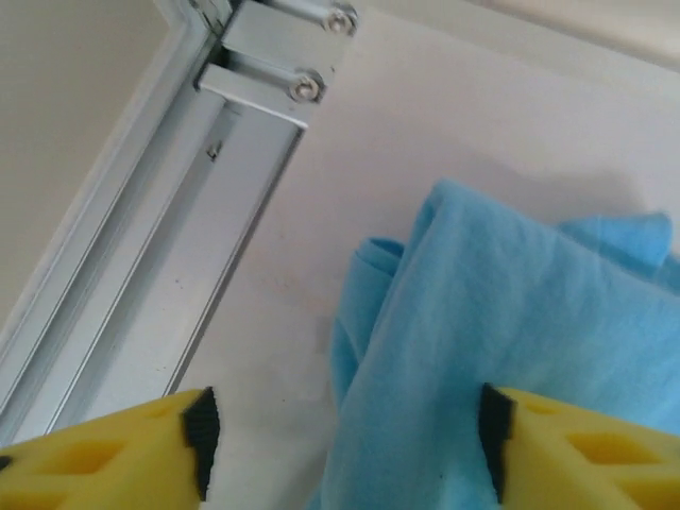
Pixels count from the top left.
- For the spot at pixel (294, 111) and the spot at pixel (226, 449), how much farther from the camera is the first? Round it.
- 2 cm
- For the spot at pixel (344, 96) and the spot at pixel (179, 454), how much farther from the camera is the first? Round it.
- 6 cm
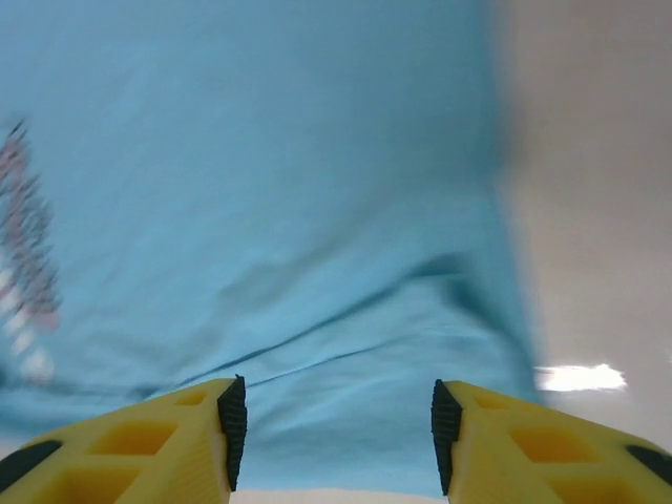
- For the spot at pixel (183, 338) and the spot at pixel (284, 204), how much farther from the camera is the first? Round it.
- 4 cm
